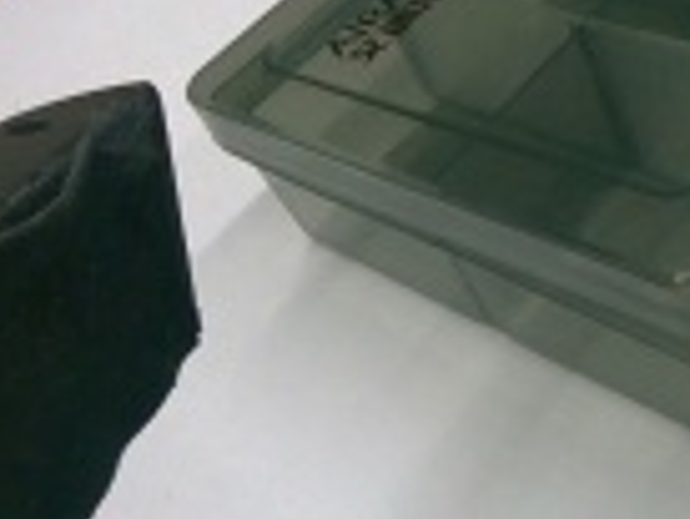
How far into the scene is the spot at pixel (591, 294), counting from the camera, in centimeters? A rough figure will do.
Looks like 16 cm.
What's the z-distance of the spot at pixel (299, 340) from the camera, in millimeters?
Maybe 239 mm.
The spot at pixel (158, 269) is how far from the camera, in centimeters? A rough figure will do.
Around 9 cm.
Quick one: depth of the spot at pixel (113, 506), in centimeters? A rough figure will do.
The depth is 23 cm.
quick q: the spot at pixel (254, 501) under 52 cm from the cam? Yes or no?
yes
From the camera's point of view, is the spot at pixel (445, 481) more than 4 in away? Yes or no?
yes
